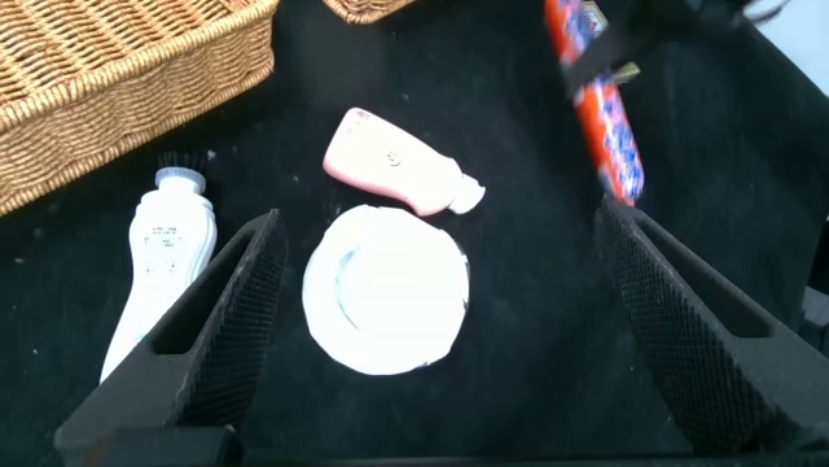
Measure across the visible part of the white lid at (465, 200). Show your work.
Actual span ~ 2.8 cm
Opposite edges: (459, 213), (475, 180)
Apparent span = sqrt((475 - 459)**2 + (213 - 180)**2) = 37 px
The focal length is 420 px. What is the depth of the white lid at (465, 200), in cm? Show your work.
Distance from the camera = focal length * actual span / apparent span = 420 * 2.8 / 37 = 31.8 cm
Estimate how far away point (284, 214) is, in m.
0.277
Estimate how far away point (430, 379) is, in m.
0.267
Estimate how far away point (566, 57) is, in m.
0.308
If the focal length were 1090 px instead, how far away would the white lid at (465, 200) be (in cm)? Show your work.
Distance from the camera = focal length * actual span / apparent span = 1090 * 2.8 / 37 = 82.5 cm
